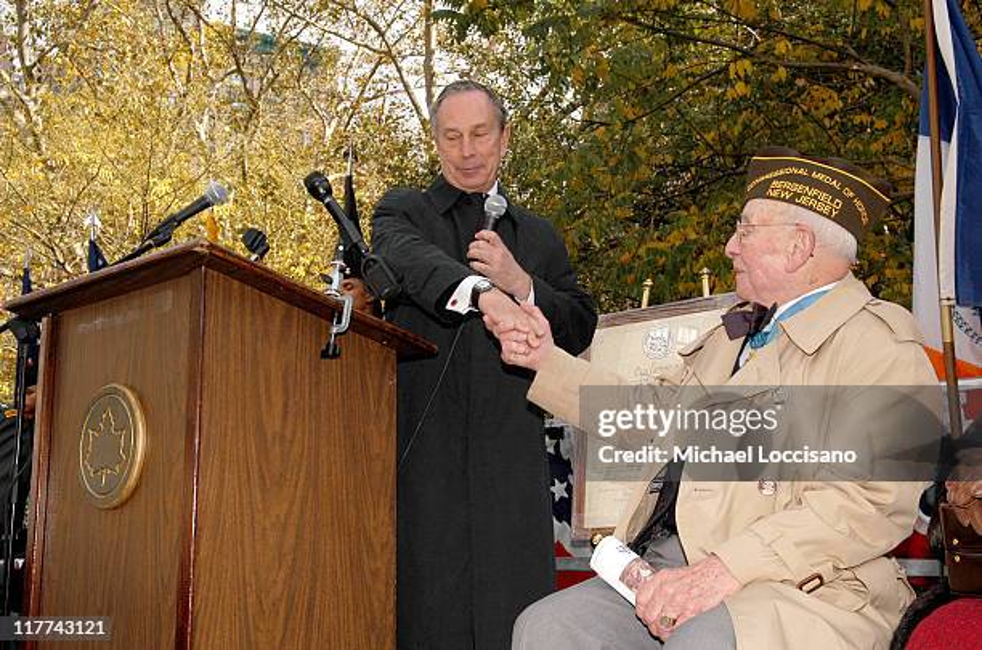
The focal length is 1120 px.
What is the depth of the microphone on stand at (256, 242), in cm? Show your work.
Edges: (254, 227), (254, 262)
True size ≈ 9.1 cm
Apparent size = 262 - 227 = 35 px
Distance = focal length × true size / apparent size = 1120 × 9.1 / 35 = 291.2 cm
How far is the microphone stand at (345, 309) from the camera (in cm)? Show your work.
Edges: (339, 242), (337, 357)
True size ≈ 28.3 cm
Apparent size = √((339 - 337)² + (357 - 242)²) = 115 px
Distance = focal length × true size / apparent size = 1120 × 28.3 / 115 = 275.6 cm
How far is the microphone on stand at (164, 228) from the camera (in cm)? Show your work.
Edges: (113, 265), (227, 185)
True size ≈ 37.0 cm
Apparent size = √((227 - 113)² + (265 - 185)²) = 139 px
Distance = focal length × true size / apparent size = 1120 × 37.0 / 139 = 298.1 cm
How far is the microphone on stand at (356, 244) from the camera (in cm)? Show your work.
Edges: (312, 171), (391, 299)
True size ≈ 37.9 cm
Apparent size = √((391 - 312)² + (299 - 171)²) = 150 px
Distance = focal length × true size / apparent size = 1120 × 37.9 / 150 = 283.0 cm
